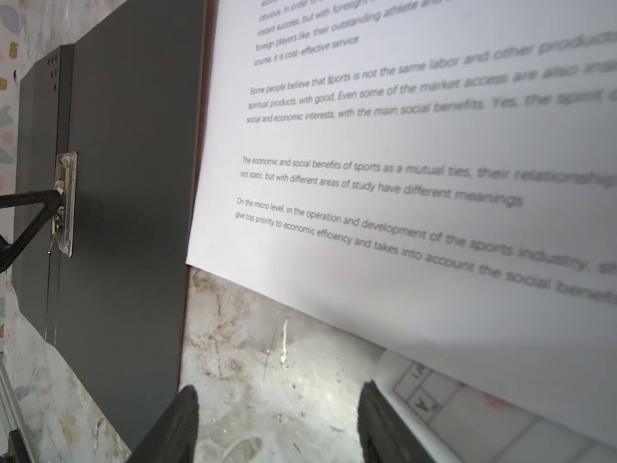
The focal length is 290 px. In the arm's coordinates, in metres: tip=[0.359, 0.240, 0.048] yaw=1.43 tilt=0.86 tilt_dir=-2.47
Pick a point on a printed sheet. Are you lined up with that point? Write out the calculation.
Printed sheet: pixel (455, 155)
Where the gripper would land if it went straight down: (319, 374)
Error right in the picture ≈ 0.051 m
Error up in the picture ≈ 0.071 m
Picture right, in the arm's axes = (cos(yaw), sin(yaw)) = (cos(1.43), sin(1.43)) = (0.140, 0.990)
Picture up, in the arm's axes = (-sin(yaw), cos(yaw)) = (-0.990, 0.140)
Move = error right × picture right + error up × picture up = 0.051 × (0.140, 0.990) + 0.071 × (-0.990, 0.140) = (-0.063, 0.060) m
Goal = tip + move = (0.359, 0.240) + (-0.063, 0.060) = (0.296, 0.300) m
Length of the move = √((-0.063)² + 0.060²) = 0.087 m
Lined up (within 0.02 m)? 0.087 ≥ 0.02, so no
